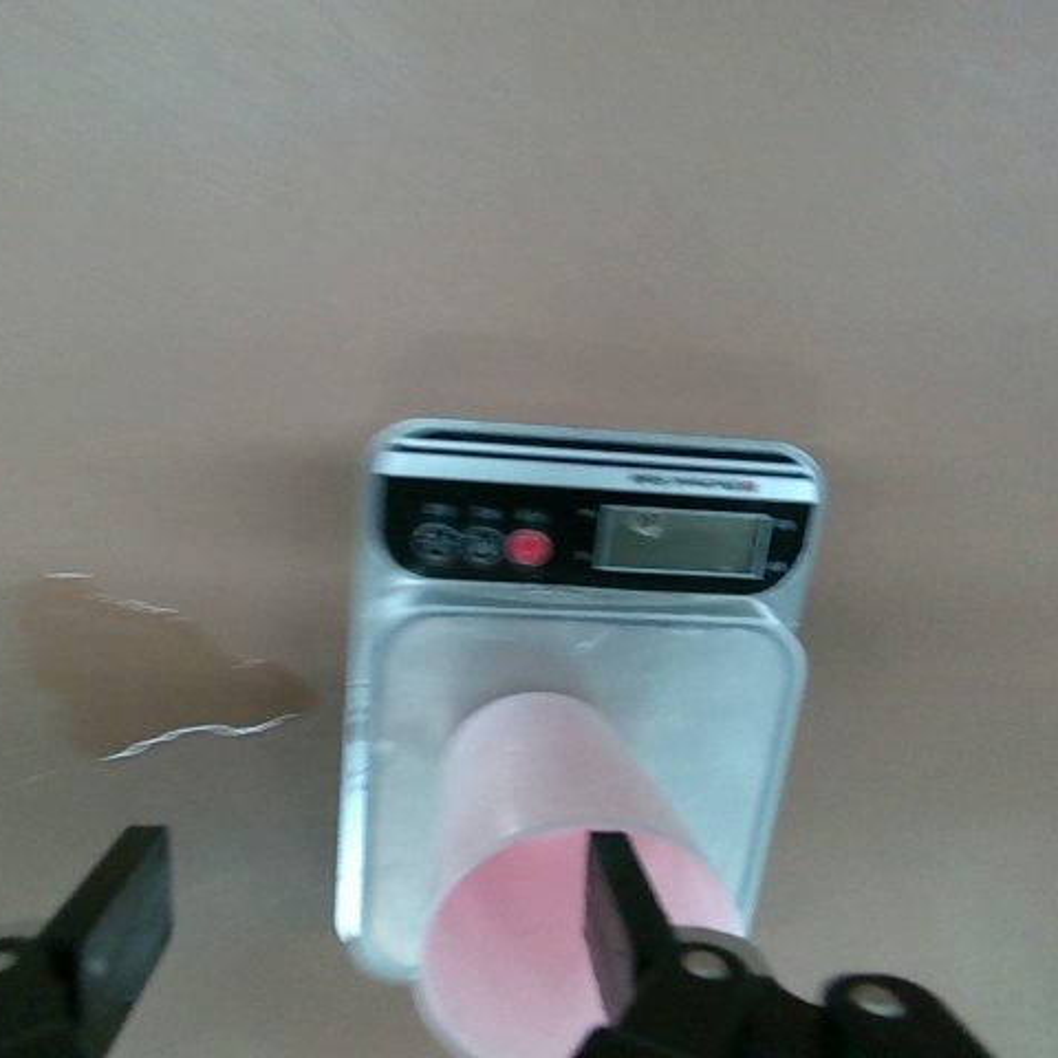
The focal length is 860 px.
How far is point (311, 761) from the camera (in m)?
0.32
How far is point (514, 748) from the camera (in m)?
0.24
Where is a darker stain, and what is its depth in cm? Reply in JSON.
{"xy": [139, 686], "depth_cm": 30.1}
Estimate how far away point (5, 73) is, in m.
0.24
